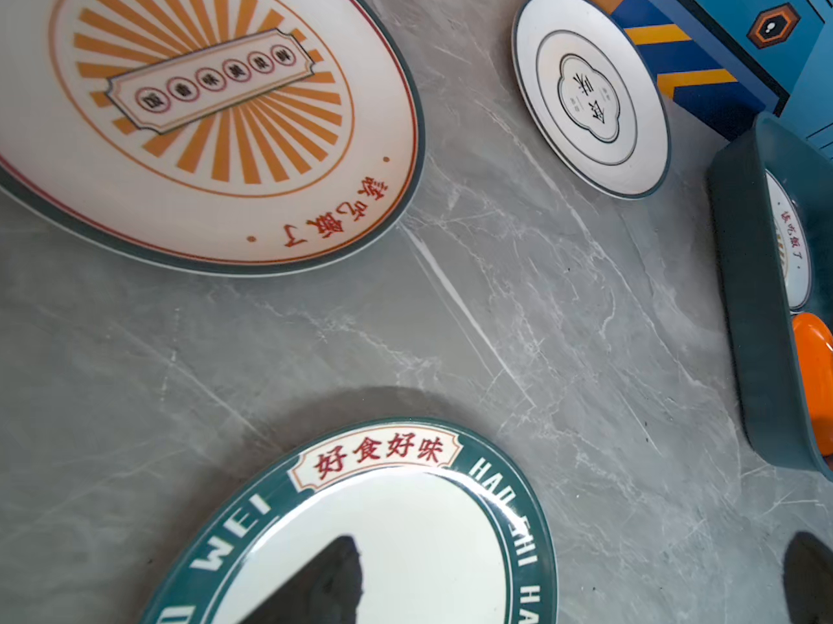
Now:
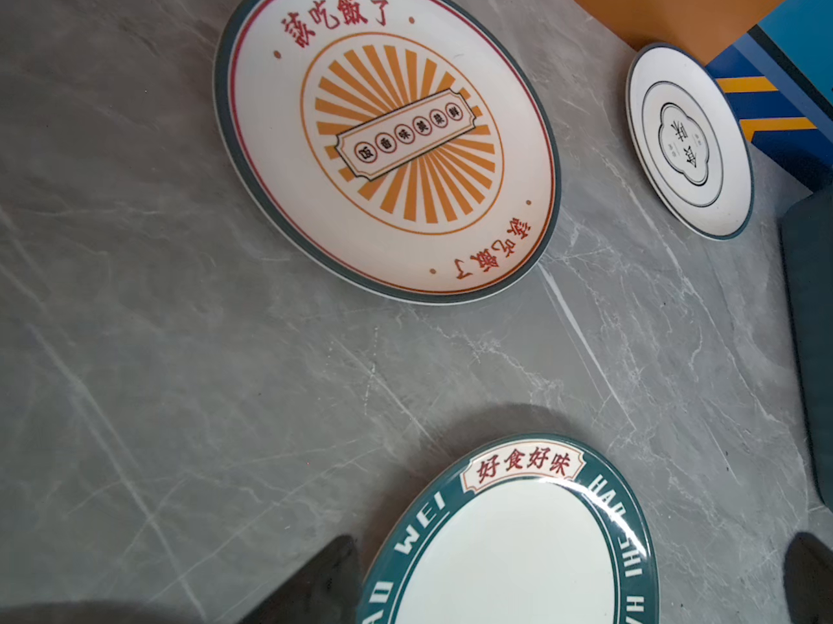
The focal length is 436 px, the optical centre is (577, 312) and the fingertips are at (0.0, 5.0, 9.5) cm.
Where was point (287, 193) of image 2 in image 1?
[23, 150]
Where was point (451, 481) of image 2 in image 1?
[277, 481]
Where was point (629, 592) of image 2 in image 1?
[523, 582]
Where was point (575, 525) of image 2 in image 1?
[454, 516]
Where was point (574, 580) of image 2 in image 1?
[455, 576]
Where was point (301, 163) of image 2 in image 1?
[49, 112]
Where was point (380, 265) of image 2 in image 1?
[173, 233]
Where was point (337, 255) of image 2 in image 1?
[105, 223]
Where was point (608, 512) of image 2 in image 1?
[493, 498]
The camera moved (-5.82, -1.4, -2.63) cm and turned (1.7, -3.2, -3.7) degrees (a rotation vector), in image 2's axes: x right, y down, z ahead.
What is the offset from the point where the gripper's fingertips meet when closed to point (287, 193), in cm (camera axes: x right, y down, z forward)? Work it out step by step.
Match in image 1: (23, 150)
Lens distortion: small
With the camera's turn undone = (23, 150) rotated by (-1.7, 3.2, 3.7) degrees = (98, 142)
Shift in x = 98 − 287 = -189 px
Pixels from centre = 98 − 577 = -479 px
Depth = (focal length × move right − pixels from centre × move ahead) / shift = (436 × (-5.82) − (-479) × (-2.63)) / (-189) = (-2537.52 − 1259.77) / (-189) = -3797.29 / (-189) = 20.1 cm
Right of the camera ≈ -13.3 cm
Down from the camera ≈ -5.1 cm
From the fingertips = (right, down, depth) − fingertips = (-13.3, -5.1, 20.1) − (0.0, 5.0, 9.5) = (-13.3, -10.1, 10.6) cm
Between the fingers? no
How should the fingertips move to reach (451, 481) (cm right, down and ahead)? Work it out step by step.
Match in image 1: (277, 481)
Lens distortion: small
With the camera's turn undone = (277, 481) rotated by (-1.7, 3.2, 3.7) degrees = (298, 471)
Shift in x = 298 − 451 = -153 px
Pixels from centre = 298 − 577 = -279 px
Depth = (focal length × move right − pixels from centre × move ahead) / shift = (436 × (-5.82) − (-279) × (-2.63)) / (-153) = (-2537.52 − 733.77) / (-153) = -3271.29 / (-153) = 21.4 cm
Right of the camera ≈ -6.1 cm
Down from the camera ≈ 7.8 cm
From the fingertips = (right, down, depth) − fingertips = (-6.1, 7.8, 21.4) − (0.0, 5.0, 9.5) = (-6.1, 2.8, 11.9) cm
Between the fingers? no
